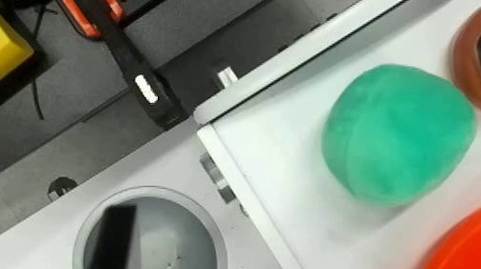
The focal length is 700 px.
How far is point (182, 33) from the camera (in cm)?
46.5
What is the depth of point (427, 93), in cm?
30.4
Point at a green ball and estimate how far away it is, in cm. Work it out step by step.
Location: (403, 124)
Endpoints: (343, 185), (448, 81)
Size in pixels = sqrt((448 - 343)**2 + (185 - 81)**2) = 148 px
True size ~ 6.5 cm
Depth = focal length * true size / size in pixels = 700 * 6.5 / 148 = 30.7 cm
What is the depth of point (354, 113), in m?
0.31
